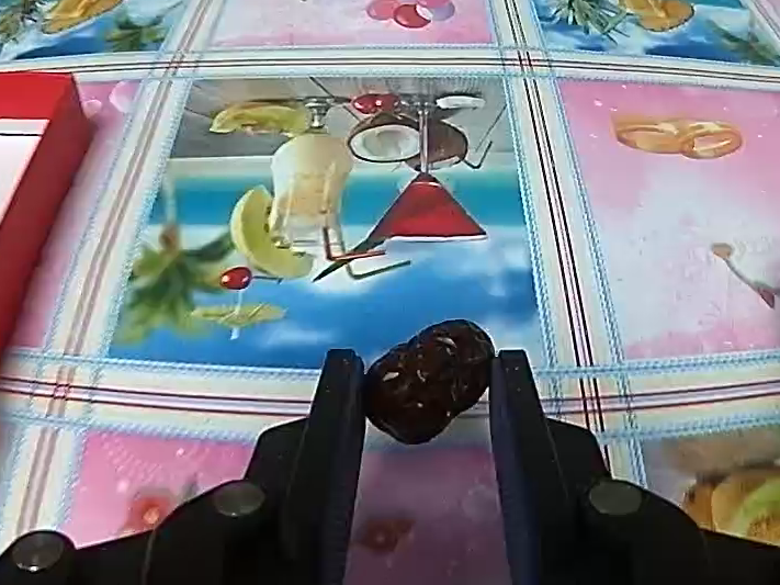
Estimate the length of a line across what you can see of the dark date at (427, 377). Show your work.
True size: about 1.7 cm
Edges: (402, 342), (456, 418)
Apparent size = sqrt((456 - 402)^2 + (418 - 342)^2) = 93 px
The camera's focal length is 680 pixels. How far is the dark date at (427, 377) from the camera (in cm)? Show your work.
Distance from the camera = focal length * true size / apparent size = 680 * 1.7 / 93 = 12.4 cm
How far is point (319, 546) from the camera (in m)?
0.070
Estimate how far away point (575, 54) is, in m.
0.274
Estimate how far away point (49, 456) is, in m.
0.145
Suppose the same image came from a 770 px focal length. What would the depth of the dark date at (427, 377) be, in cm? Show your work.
Distance from the camera = focal length * true size / apparent size = 770 * 1.7 / 93 = 14.1 cm
